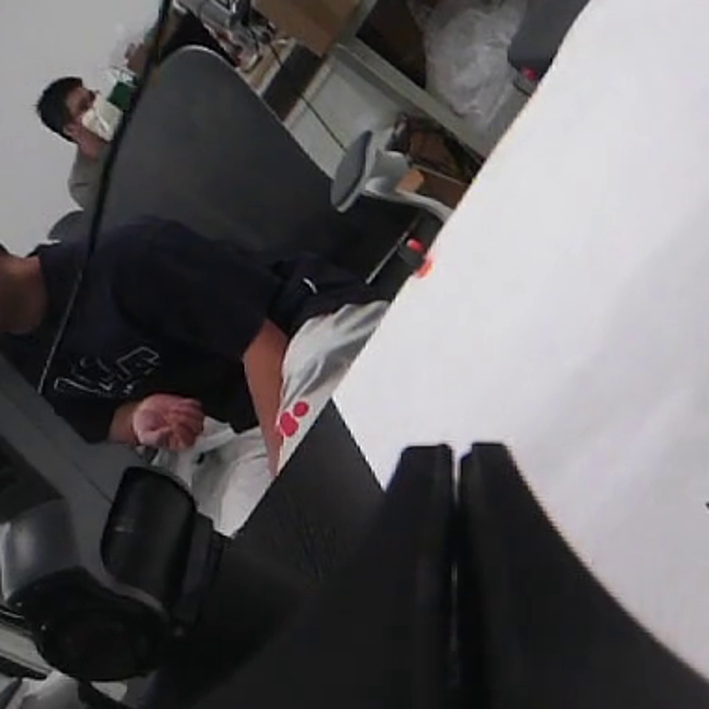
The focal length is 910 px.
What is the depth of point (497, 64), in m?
2.415
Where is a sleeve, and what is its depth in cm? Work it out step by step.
Location: (187, 288)
Opposite edges: (114, 260), (265, 319)
Size in the image = sqrt((265 - 114)^2 + (319 - 260)^2) = 162 px
True size ≈ 23.7 cm
Distance = focal length * true size / size in the image = 910 * 23.7 / 162 = 133.1 cm
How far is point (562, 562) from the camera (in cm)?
8.7
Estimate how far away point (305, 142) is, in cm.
276.3
